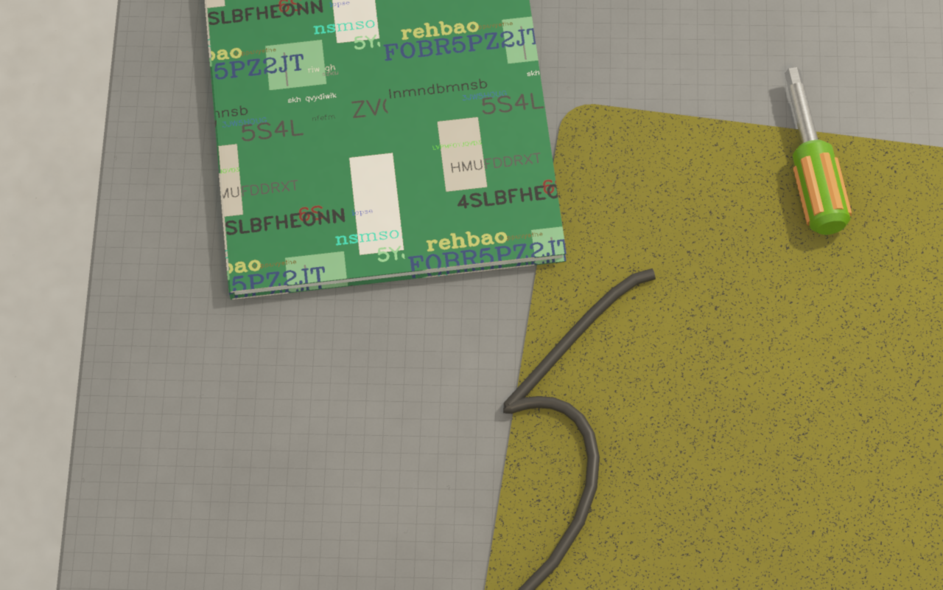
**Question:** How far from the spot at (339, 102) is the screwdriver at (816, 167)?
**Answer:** roughly 0.25 meters

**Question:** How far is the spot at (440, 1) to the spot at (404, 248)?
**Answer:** Approximately 0.15 meters.

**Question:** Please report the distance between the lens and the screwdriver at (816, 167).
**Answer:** Looks like 1.33 meters.

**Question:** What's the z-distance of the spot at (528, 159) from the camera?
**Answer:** It's roughly 1.35 meters from the lens.

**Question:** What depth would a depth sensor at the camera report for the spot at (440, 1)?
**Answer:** Estimated at 1.39 meters.

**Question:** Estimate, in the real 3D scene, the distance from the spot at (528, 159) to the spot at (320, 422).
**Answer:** Around 0.18 meters, point to point.

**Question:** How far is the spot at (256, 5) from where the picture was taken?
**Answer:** About 1.39 meters from the camera.

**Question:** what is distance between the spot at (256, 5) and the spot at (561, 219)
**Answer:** Somewhere around 0.21 meters.

